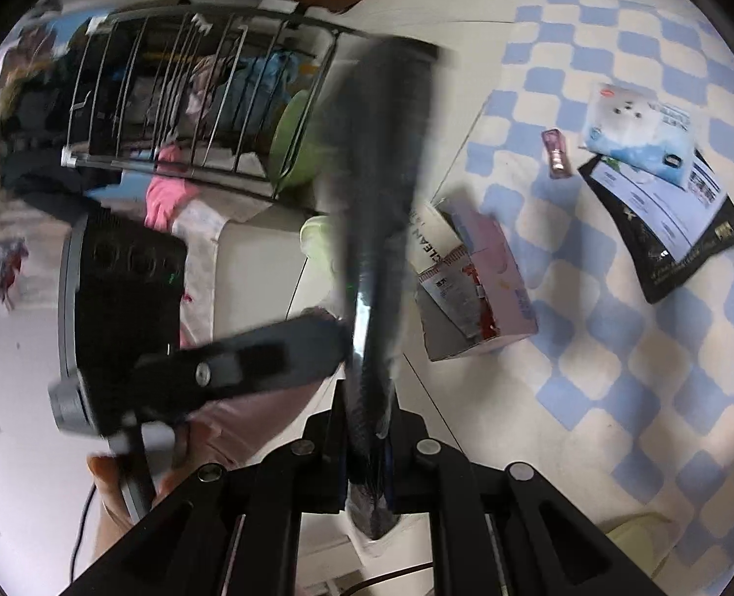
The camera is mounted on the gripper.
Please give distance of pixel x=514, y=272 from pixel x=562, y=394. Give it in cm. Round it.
15 centimetres
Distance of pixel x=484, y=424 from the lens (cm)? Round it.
35 centimetres
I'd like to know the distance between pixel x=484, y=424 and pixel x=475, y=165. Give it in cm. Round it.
36 centimetres
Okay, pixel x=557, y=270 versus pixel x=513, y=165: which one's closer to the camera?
Pixel x=557, y=270
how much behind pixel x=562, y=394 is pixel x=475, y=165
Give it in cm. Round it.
14 centimetres
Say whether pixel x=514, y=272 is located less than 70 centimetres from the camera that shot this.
Yes
